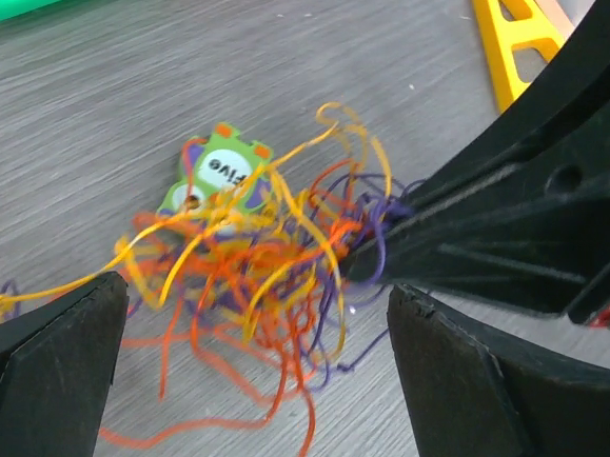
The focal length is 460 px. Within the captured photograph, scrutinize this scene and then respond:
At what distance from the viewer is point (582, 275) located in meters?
0.159

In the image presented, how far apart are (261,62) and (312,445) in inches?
9.30

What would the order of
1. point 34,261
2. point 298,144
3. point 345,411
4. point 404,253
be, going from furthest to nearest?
point 298,144
point 345,411
point 34,261
point 404,253

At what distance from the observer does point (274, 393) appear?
24.8cm

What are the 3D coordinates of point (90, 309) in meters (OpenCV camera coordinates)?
(-0.055, 0.021, 0.112)

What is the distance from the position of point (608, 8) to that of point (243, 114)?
0.195 meters

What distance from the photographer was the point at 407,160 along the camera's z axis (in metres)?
0.324

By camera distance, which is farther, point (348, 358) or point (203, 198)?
point (348, 358)

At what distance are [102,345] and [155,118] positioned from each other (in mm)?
173

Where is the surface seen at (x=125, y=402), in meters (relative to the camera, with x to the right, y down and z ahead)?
(-0.089, 0.087, 0.217)

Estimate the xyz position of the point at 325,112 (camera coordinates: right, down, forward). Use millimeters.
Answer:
(13, -78, 308)

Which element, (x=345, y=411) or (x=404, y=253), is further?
(x=345, y=411)

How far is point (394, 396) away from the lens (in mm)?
275

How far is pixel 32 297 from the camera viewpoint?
8.36 inches

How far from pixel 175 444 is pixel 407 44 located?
0.314 m

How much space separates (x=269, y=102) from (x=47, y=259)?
0.532ft

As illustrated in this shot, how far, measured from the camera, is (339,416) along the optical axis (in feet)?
0.849

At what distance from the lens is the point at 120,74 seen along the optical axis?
259 mm

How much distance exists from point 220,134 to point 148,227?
6.6cm

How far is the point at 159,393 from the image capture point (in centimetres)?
22.5

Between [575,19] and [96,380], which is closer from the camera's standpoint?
[96,380]

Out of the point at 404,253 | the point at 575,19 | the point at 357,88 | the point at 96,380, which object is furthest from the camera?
the point at 575,19

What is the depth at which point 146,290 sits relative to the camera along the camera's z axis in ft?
0.764
